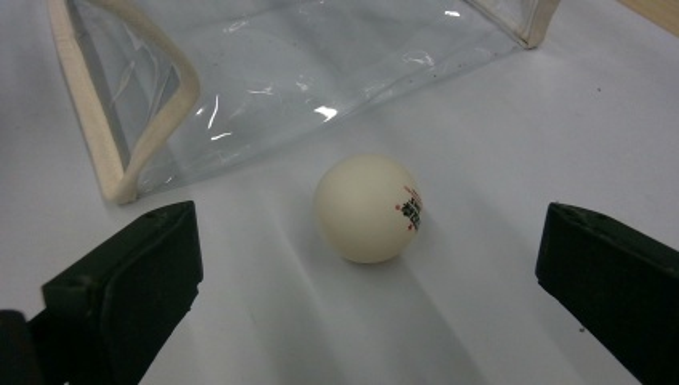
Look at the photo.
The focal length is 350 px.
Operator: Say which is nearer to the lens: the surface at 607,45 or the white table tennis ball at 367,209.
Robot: white table tennis ball at 367,209
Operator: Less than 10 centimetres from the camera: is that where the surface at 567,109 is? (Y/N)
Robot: N
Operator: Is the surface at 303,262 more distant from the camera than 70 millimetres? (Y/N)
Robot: Y
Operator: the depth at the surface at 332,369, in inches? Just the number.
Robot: 4.6
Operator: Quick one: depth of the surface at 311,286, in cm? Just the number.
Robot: 13.2
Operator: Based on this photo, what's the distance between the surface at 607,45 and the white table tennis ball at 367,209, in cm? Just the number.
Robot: 20.9
